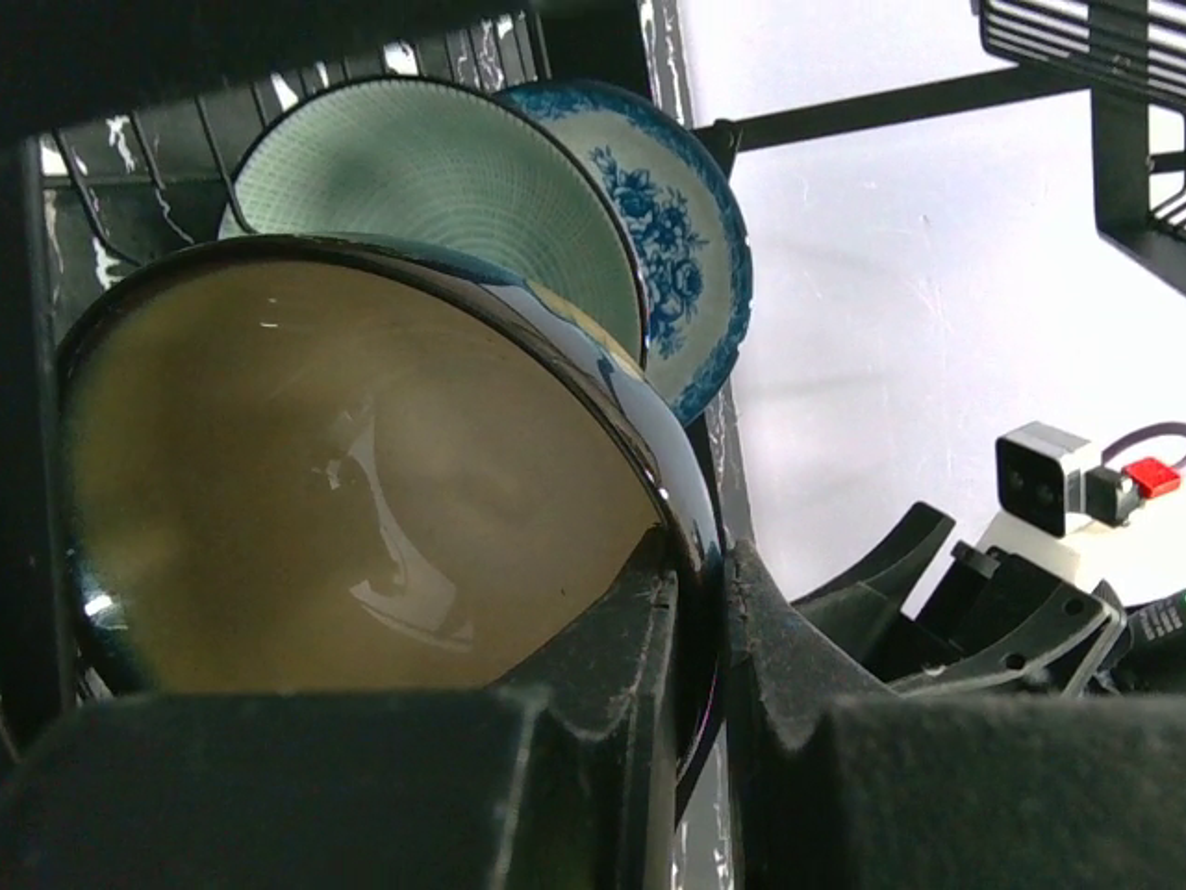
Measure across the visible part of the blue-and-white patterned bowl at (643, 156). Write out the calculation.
Real size ≈ 9.7 cm
Edge pixels: (583, 82), (732, 364)
Size in the image = √((732 - 583)² + (364 - 82)²) = 319 px
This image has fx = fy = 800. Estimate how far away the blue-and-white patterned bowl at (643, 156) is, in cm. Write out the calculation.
Distance = focal length · real size / size in the image = 800 · 9.7 / 319 = 24.3 cm
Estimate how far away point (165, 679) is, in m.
0.151
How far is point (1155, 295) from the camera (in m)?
0.595
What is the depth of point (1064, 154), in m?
0.580
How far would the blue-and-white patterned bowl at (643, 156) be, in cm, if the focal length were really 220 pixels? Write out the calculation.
Distance = focal length · real size / size in the image = 220 · 9.7 / 319 = 6.7 cm
